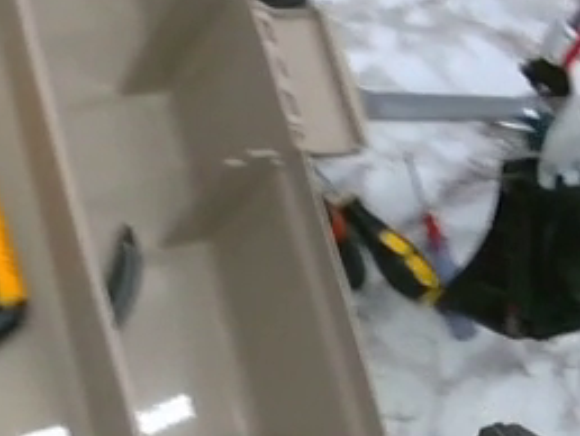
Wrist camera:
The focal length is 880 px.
the point at <84, 167> depth (from camera):
50.9 cm
the point at <313, 37> depth (from camera):
50.5 cm
the point at <205, 320> depth (from camera):
50.0 cm
the point at <232, 185> depth (from camera):
45.5 cm
the point at <455, 14> depth (from camera):
71.3 cm
the point at <354, 293> depth (from camera):
55.9 cm
